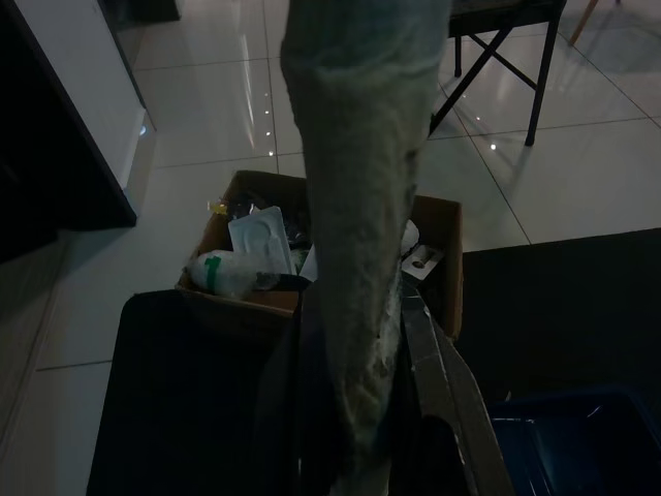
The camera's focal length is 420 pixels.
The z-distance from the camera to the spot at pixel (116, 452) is 620 mm.
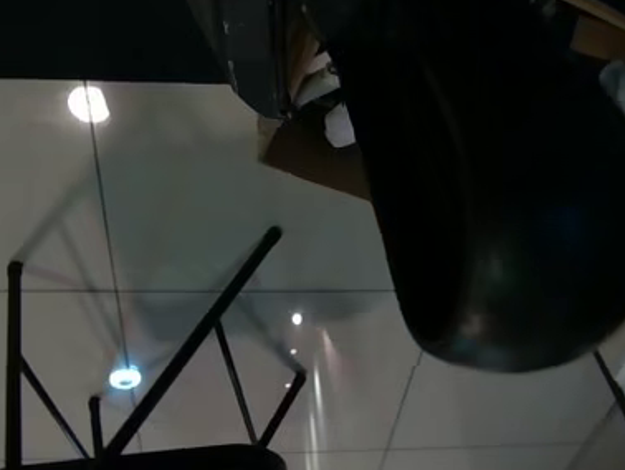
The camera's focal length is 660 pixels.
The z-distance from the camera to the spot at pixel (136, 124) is 825 mm.
